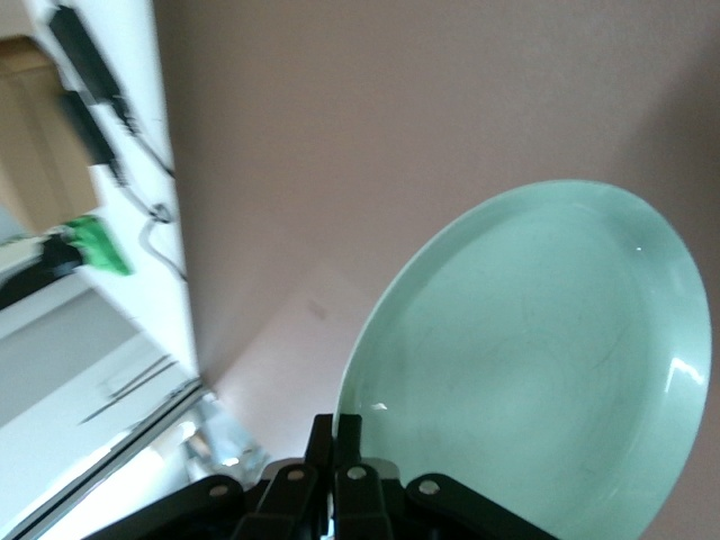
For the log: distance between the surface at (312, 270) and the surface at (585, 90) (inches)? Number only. 14.1
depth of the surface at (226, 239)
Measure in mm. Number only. 626
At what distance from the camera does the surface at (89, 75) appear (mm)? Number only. 583
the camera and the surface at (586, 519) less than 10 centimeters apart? nope
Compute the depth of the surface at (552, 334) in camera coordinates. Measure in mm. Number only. 190
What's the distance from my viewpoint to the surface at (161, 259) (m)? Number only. 0.840
